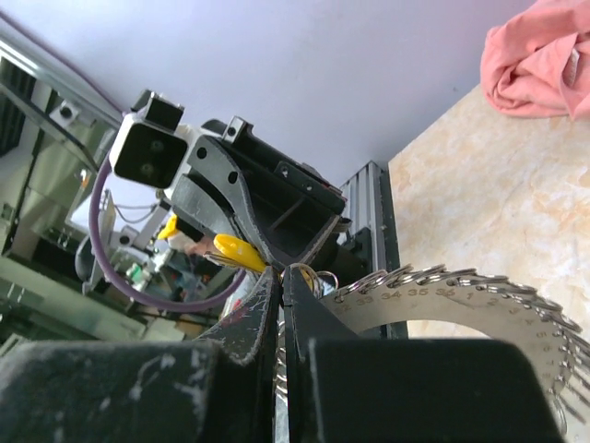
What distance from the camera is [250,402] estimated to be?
47mm

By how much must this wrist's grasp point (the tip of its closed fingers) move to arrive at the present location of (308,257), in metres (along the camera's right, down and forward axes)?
(0.010, -0.004, 0.026)

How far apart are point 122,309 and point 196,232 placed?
14.405 feet

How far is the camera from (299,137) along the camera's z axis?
0.785 meters

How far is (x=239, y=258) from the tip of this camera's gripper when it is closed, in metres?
0.021

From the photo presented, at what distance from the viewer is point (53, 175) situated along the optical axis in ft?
13.452

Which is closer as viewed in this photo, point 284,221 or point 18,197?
point 284,221

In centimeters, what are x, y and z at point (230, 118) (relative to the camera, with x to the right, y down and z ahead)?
(-14.0, -22.9, 78.0)

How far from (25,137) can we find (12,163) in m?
0.328

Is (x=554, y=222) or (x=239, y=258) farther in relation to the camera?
(x=554, y=222)

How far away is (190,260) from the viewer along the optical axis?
12.215ft

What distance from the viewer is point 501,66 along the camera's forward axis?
18.43 inches

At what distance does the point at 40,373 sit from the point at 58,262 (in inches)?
209.06

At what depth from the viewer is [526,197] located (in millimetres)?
401

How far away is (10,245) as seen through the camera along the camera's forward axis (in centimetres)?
425.2

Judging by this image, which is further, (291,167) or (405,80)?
(405,80)

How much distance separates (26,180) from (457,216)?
478.0 centimetres

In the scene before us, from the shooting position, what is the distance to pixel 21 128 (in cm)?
385.0

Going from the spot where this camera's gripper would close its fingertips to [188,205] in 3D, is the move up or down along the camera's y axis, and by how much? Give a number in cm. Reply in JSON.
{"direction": "up", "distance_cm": 3.2}

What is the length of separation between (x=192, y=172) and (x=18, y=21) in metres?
0.760

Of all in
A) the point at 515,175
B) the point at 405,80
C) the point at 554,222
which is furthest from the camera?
the point at 405,80

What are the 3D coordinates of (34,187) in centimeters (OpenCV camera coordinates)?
(-301.6, -42.5, 414.0)

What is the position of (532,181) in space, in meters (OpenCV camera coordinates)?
(0.269, -0.049, 0.405)

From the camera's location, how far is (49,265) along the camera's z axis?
173.83 inches

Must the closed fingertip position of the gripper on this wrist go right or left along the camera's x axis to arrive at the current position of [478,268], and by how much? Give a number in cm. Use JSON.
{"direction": "right", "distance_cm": 20.9}

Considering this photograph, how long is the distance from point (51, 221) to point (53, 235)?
0.185m

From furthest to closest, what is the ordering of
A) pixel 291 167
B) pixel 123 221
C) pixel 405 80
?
pixel 123 221
pixel 405 80
pixel 291 167
